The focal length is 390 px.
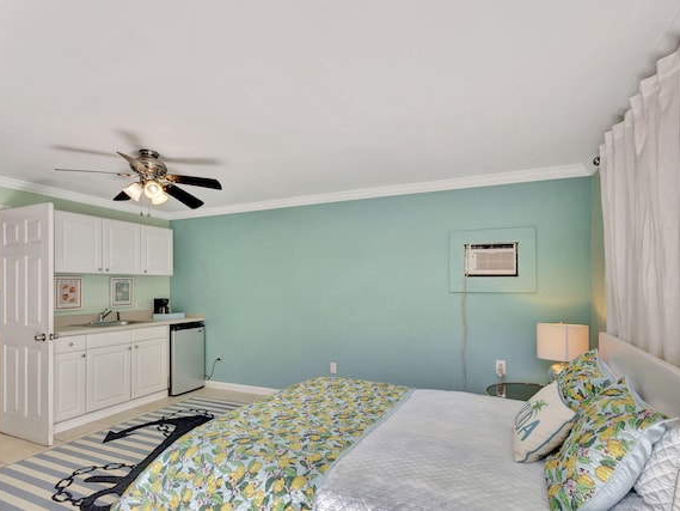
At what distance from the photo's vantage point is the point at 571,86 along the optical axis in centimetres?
207

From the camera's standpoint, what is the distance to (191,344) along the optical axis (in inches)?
201

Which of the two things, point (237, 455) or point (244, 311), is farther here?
point (244, 311)

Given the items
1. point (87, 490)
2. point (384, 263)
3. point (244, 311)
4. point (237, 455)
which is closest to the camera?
point (237, 455)

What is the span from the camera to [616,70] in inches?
74.8

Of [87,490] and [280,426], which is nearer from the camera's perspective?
[280,426]

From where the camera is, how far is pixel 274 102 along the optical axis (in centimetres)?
222

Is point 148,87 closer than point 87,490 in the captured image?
Yes

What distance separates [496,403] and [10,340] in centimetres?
425

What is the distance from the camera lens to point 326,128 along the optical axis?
262cm

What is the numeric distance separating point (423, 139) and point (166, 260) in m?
3.93

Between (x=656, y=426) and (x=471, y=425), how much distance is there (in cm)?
102

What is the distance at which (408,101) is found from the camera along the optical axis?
2.23 meters

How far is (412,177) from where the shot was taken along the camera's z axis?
12.6ft

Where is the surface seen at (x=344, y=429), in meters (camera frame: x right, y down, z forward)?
(0.03, 0.92, 2.09)

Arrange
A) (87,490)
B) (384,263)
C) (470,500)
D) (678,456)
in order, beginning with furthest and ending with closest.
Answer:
(384,263) > (87,490) > (470,500) > (678,456)

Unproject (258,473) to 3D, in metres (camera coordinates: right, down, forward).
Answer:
(-0.34, 0.91, 1.64)

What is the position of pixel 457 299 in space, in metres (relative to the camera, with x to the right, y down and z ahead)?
(1.16, 0.44, 3.91)

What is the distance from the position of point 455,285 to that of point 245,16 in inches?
122

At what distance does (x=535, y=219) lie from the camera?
3.65m

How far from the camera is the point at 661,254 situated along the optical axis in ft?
5.79

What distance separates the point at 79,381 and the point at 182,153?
256cm

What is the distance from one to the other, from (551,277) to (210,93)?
3180 mm
